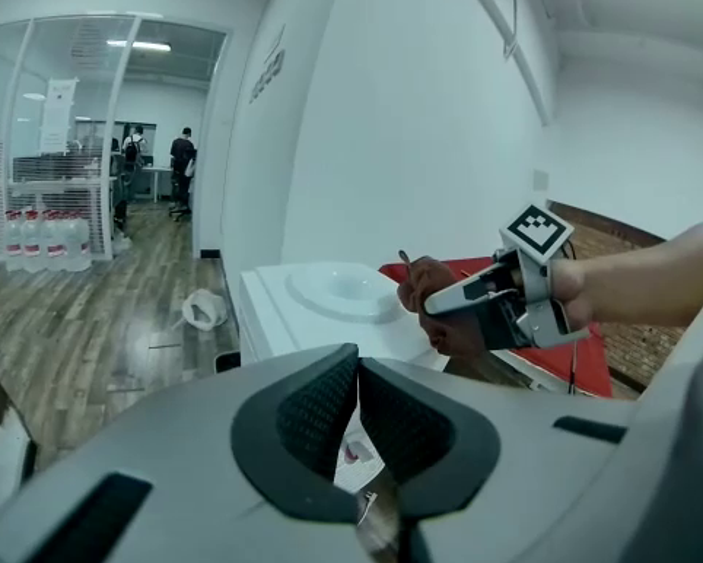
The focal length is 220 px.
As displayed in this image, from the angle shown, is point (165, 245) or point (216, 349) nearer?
point (216, 349)

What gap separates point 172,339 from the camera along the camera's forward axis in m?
1.112

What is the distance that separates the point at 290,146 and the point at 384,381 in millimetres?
563

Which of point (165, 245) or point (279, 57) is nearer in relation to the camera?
point (279, 57)

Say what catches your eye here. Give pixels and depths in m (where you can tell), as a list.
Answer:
- dispenser (328, 301): 0.292 m
- cloth (589, 362)

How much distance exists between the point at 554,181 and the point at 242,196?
8.547 ft

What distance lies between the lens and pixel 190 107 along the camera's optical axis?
3084mm

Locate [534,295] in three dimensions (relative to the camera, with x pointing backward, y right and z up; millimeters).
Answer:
(-186, 184, -19)

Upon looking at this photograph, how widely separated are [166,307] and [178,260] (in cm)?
83.1

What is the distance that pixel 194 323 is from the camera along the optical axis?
1.250 meters

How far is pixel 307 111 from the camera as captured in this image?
0.418 m

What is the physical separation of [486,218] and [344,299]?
51.18 inches

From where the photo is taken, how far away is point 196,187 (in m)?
1.743

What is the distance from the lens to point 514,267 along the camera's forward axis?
8.40 inches

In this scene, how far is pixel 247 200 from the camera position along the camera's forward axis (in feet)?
2.915

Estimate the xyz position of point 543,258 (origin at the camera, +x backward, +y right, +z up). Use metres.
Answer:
(-0.182, 0.196, 0.017)

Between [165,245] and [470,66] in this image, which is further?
[165,245]

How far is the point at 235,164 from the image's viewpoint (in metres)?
1.253
